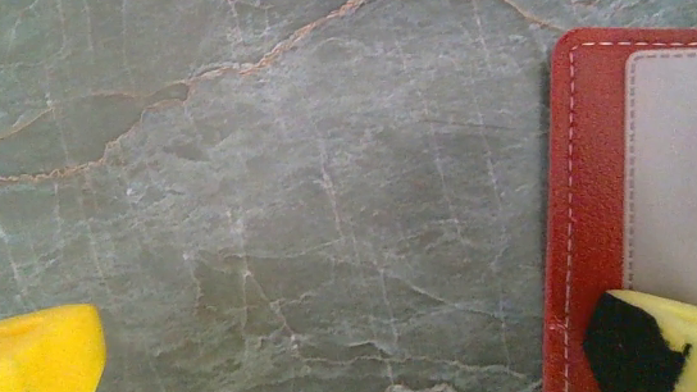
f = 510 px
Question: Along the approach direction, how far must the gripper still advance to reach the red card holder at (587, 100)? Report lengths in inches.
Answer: 0.8 inches

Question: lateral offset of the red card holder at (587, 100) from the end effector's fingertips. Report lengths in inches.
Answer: right 1.8 inches

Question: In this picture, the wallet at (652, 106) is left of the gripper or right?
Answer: right

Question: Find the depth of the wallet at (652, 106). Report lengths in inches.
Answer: 3.7 inches

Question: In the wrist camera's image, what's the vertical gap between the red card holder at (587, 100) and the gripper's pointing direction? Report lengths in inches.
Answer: up 1.4 inches

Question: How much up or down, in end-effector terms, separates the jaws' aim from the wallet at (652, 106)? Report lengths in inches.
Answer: up 1.4 inches

